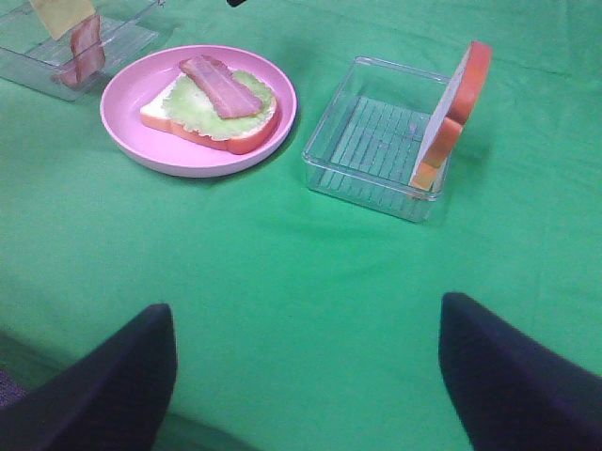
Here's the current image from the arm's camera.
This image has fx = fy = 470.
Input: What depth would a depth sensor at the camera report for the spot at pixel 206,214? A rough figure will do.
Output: 44 cm.
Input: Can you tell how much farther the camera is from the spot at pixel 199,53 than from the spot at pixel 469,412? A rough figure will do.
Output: 48 cm.
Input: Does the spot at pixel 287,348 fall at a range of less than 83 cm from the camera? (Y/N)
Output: Y.
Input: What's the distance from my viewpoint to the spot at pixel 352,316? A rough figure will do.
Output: 38 cm.
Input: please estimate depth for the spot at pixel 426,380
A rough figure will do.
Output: 35 cm.
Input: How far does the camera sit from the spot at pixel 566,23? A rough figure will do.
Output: 73 cm.
